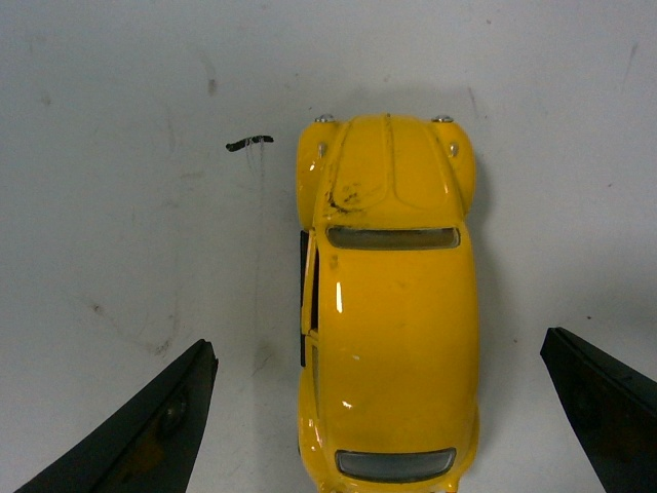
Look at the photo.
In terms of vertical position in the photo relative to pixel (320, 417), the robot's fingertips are further up.
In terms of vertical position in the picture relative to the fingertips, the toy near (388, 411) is further down.
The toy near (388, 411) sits 2 centimeters from the gripper's fingertips.
